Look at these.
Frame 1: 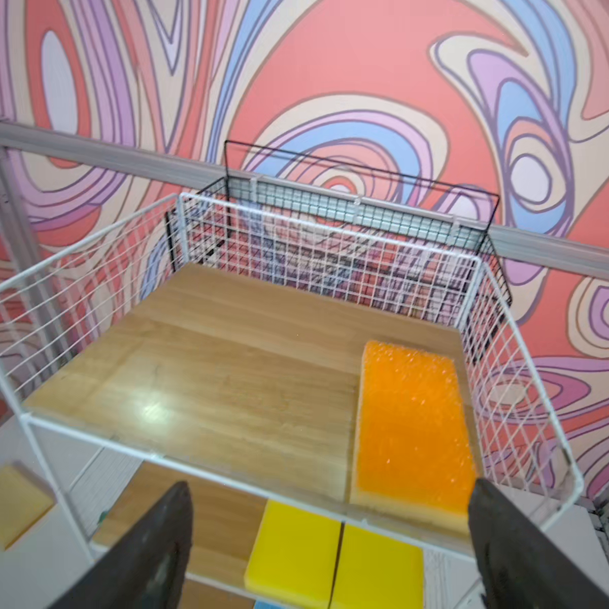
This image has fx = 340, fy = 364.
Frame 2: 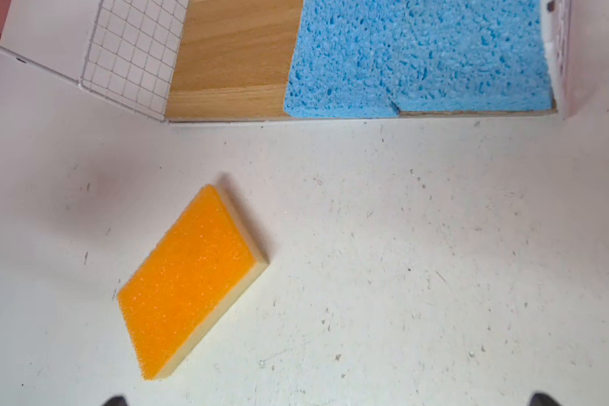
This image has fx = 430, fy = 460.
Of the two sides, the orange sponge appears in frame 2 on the left.
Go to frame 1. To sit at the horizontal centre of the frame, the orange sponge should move left.
